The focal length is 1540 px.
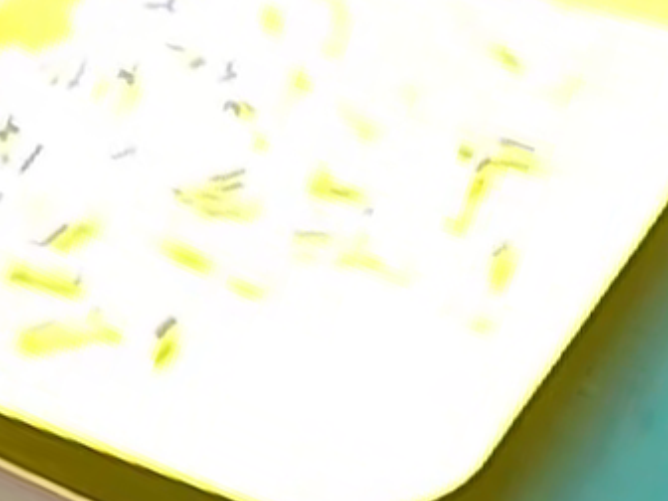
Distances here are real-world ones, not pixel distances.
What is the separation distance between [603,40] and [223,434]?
0.222 metres

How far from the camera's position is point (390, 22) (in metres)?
0.570

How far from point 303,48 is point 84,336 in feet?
0.576

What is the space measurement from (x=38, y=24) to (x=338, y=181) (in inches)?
5.38

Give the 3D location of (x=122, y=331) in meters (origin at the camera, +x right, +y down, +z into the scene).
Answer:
(-0.058, 0.022, 0.423)

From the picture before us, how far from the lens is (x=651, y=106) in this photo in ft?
1.653

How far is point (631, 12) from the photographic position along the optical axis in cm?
54.8

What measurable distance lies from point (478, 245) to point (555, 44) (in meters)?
0.121

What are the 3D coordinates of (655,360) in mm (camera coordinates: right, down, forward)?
(86, 30, 414)

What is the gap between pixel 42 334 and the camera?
1.371 feet

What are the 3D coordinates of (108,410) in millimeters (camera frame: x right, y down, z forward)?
(-60, 42, 405)

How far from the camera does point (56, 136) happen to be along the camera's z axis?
0.487 meters

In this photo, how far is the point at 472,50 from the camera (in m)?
0.555

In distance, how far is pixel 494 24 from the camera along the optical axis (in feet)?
1.846

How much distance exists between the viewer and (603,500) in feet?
1.216

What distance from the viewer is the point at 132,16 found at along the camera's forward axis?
1.825ft
